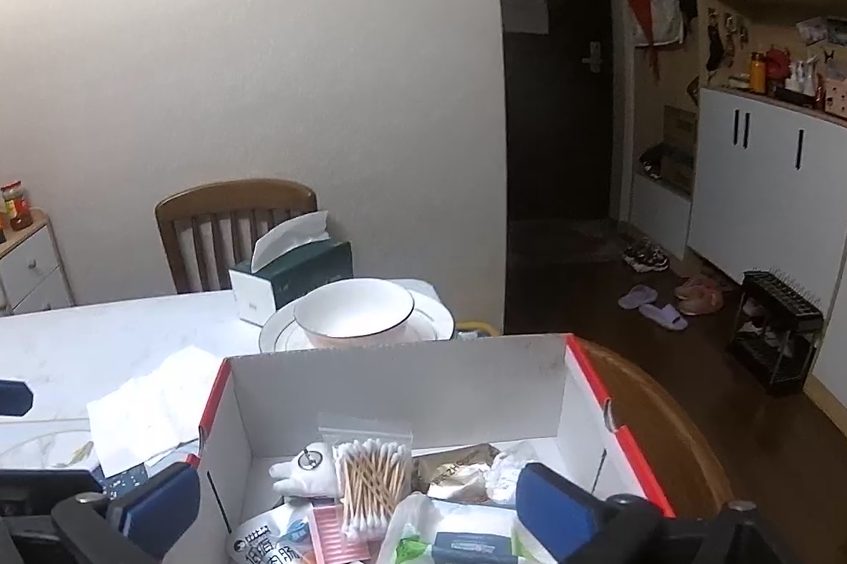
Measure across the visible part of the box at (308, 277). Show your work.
Actual size: about 16.3 cm
Edges: (235, 298), (352, 265)
Size in pixels = sqrt((352 - 235)^2 + (298 - 265)^2) = 122 px
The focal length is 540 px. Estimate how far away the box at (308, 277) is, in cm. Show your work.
Depth = focal length * actual size / size in pixels = 540 * 16.3 / 122 = 72.1 cm
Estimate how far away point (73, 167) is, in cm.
127.3
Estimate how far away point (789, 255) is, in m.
1.506
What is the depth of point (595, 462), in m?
0.344
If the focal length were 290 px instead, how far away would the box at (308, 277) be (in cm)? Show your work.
Depth = focal length * actual size / size in pixels = 290 * 16.3 / 122 = 38.7 cm
